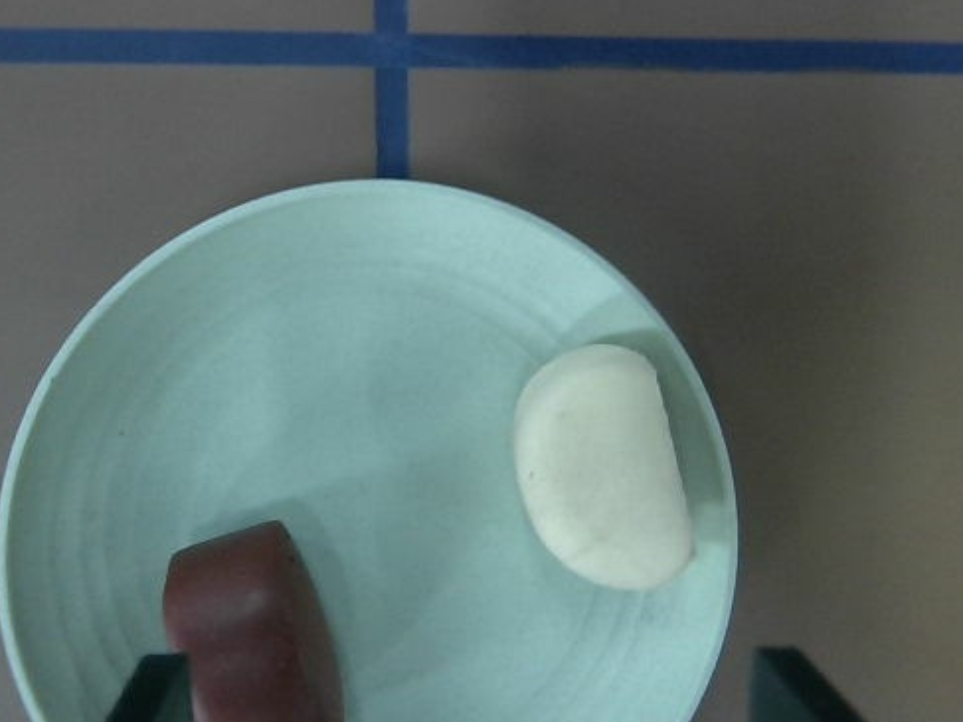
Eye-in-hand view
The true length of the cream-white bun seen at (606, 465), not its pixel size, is 6.5 centimetres.
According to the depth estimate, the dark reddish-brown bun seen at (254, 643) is 23.0 centimetres from the camera.
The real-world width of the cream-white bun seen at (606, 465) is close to 4.1 centimetres.
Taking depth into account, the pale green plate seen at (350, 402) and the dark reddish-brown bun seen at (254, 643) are 7.2 centimetres apart.
